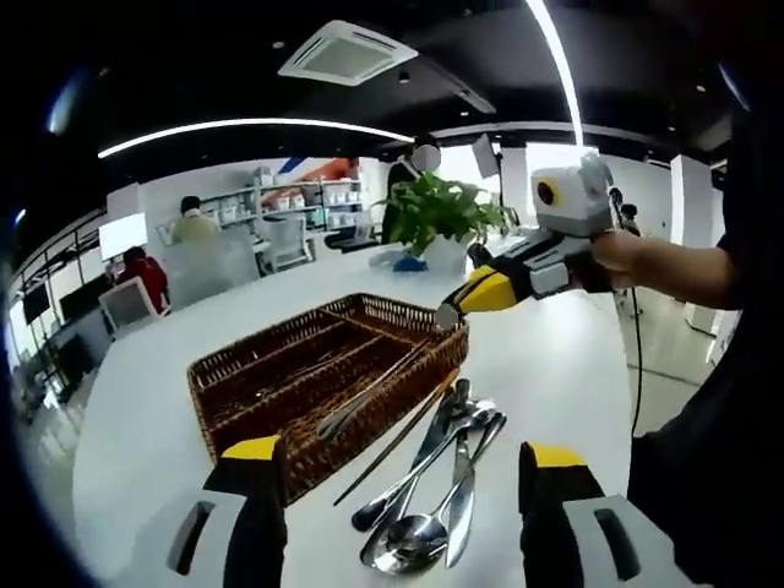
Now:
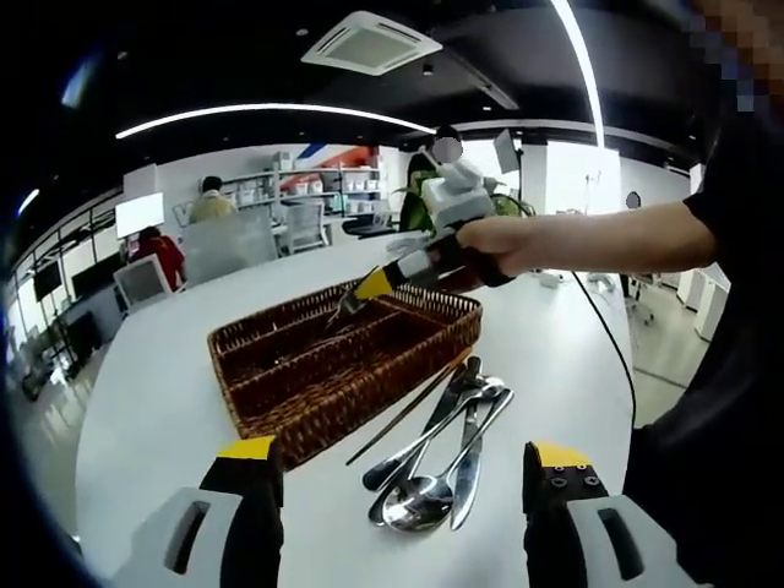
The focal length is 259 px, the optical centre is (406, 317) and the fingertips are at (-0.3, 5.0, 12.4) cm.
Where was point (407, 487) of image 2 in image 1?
[396, 532]
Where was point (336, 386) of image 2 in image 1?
[319, 419]
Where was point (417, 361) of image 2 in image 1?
[402, 392]
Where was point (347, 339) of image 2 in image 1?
[327, 370]
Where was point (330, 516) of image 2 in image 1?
[321, 557]
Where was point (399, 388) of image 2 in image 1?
[385, 421]
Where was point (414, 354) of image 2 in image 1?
[399, 383]
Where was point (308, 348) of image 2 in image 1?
[288, 380]
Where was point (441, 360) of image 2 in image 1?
[428, 386]
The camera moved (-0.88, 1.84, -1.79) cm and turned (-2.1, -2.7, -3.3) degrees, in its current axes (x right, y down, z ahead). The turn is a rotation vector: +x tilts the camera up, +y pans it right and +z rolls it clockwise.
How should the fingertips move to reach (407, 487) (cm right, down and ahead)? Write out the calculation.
In image 1: (396, 532)
Lens distortion: too large to triangulate
Estimated depth ≈ 15.0 cm
Right of the camera ≈ 0.1 cm
Down from the camera ≈ 11.7 cm
Offset = (right, down, depth) - fingertips = (0.1, 11.7, 15.0) - (-0.3, 5.0, 12.4) = (0.4, 6.7, 2.6) cm
Would closing now pinch that exact spot? no
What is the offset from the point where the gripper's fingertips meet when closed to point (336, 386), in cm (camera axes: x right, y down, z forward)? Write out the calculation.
In image 1: (319, 419)
Lens distortion: too large to triangulate
Estimated depth ≈ 28.0 cm
Right of the camera ≈ -8.0 cm
Down from the camera ≈ 7.9 cm
Offset = (right, down, depth) - fingertips = (-8.0, 7.9, 28.0) - (-0.3, 5.0, 12.4) = (-7.7, 2.9, 15.6) cm
Would closing now pinch that exact spot? no
